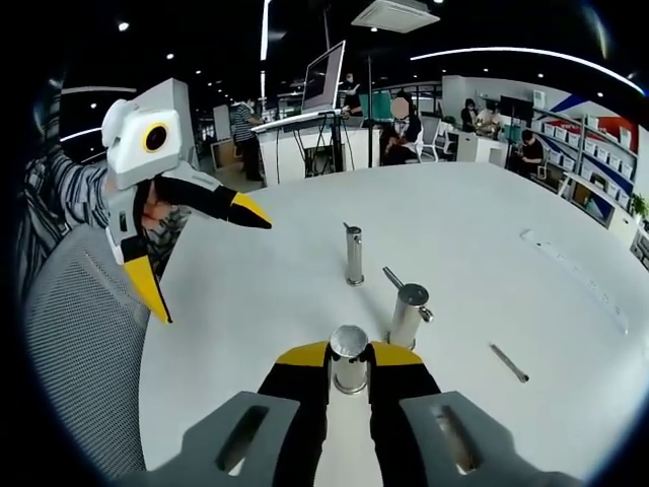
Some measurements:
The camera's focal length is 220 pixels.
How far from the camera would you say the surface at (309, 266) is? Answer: 24.8cm
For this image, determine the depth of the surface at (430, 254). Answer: 25.3cm
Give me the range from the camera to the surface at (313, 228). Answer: 32.0cm
